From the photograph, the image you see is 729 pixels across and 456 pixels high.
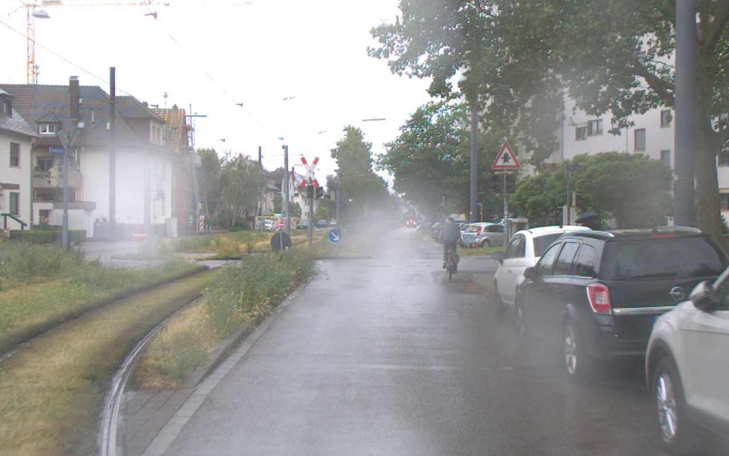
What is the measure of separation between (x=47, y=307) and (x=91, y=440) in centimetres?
910

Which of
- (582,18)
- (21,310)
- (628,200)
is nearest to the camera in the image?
(21,310)

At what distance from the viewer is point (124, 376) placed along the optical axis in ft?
30.9

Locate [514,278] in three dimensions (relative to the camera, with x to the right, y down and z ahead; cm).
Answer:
(248, 79, 1525)

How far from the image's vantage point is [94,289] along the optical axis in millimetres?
18229

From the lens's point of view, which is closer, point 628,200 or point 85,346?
point 85,346

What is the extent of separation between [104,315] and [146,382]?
5875 millimetres

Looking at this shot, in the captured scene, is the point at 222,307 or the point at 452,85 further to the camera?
the point at 452,85

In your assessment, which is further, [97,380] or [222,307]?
[222,307]

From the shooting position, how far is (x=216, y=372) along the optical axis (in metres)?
9.41

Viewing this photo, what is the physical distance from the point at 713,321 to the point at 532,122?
75.5 feet

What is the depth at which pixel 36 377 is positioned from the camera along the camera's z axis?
8.76 meters

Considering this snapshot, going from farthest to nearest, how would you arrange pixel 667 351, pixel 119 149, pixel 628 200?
pixel 119 149, pixel 628 200, pixel 667 351

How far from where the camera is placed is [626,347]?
8.67 meters

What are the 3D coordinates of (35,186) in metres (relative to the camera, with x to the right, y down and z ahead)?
(-24.58, -2.99, 69.62)

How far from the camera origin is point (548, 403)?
26.3ft

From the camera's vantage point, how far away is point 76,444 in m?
6.30

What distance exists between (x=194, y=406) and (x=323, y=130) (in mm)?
32024

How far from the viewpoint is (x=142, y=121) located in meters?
74.8

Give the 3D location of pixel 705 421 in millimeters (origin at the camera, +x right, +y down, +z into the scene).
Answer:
(2246, 1216, 6079)

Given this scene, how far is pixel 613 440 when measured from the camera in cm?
852

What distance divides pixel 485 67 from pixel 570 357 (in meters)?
17.9

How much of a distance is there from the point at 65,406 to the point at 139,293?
11.4 m
